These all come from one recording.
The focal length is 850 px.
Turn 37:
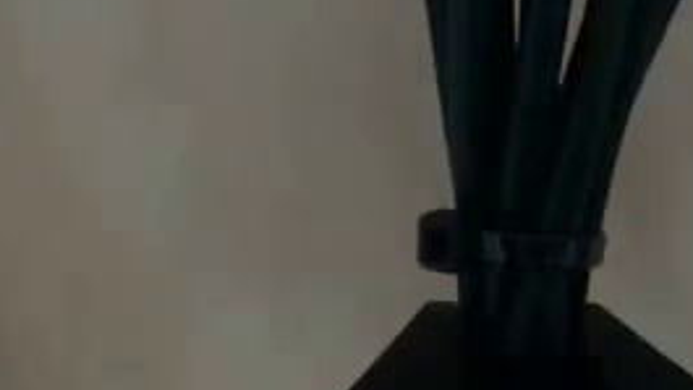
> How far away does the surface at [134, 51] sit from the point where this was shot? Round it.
roughly 16 cm
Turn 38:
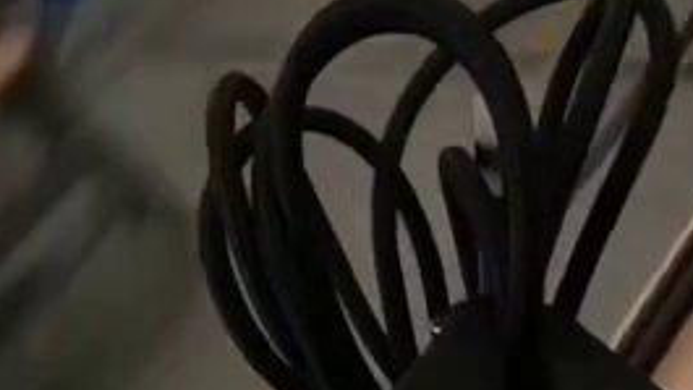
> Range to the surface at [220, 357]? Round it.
roughly 233 cm
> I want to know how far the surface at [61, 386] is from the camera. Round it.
roughly 270 cm
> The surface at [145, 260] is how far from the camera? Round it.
roughly 301 cm
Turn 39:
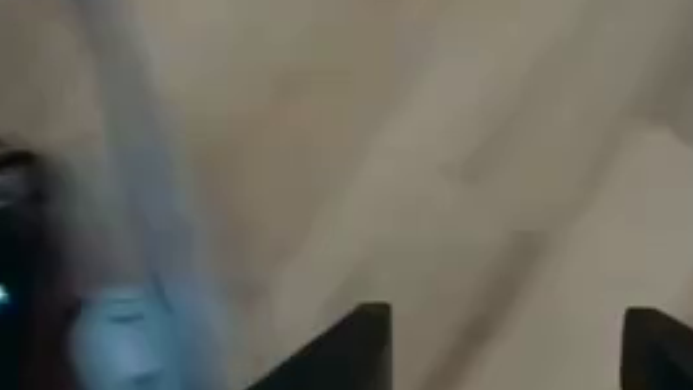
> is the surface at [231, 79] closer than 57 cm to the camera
yes
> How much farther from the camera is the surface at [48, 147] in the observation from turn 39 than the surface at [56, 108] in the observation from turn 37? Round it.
13 cm
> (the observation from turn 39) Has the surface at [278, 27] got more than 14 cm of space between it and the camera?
yes
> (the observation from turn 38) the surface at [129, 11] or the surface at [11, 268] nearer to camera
the surface at [11, 268]
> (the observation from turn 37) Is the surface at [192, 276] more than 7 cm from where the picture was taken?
yes
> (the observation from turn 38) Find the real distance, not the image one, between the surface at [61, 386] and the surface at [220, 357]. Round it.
roughly 67 cm
